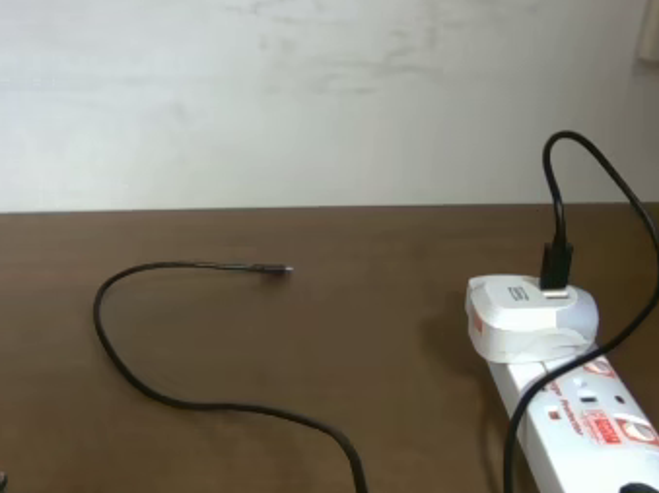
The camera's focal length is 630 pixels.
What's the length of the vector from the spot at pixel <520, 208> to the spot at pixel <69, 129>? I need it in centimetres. 43.9 cm
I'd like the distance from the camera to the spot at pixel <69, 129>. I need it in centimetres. 58.3 cm
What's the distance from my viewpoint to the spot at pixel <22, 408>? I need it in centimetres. 36.1 cm
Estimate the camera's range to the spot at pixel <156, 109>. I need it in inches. 22.9 in
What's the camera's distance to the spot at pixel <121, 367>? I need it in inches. 15.5 in
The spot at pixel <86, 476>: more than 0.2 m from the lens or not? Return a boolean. True
